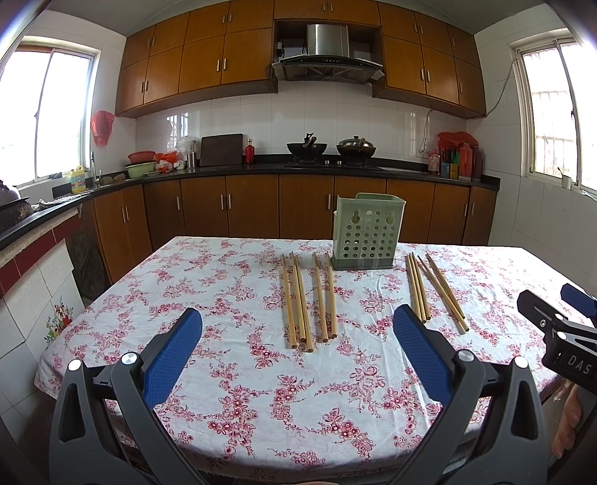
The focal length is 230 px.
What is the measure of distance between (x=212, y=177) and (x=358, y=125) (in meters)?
1.319

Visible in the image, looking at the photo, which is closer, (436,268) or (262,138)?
(436,268)

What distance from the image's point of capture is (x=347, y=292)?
0.361m

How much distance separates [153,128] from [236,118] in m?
0.948

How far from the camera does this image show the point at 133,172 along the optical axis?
1681 mm

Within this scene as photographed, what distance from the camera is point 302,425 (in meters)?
0.154

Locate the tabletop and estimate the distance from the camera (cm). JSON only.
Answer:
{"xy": [224, 284], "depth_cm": 37.5}

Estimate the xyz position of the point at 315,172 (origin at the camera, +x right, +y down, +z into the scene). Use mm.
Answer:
(118, -459, 1459)

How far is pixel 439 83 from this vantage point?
1311 mm

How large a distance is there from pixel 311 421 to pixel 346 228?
315 mm

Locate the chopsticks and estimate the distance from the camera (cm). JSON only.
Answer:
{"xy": [303, 302], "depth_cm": 33.1}

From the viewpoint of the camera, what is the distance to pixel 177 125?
1847mm

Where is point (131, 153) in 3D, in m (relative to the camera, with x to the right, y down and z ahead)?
(-1.781, -0.956, 1.848)

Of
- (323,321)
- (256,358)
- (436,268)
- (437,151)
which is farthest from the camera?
(437,151)

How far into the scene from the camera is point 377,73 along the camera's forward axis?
53.50 inches

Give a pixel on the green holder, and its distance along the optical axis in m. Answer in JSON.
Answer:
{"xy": [364, 235], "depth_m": 0.410}

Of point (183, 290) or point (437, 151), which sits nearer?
point (183, 290)

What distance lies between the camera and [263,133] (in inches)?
73.78

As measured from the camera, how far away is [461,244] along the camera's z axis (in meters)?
1.592

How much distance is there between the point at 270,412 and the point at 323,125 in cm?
206.2
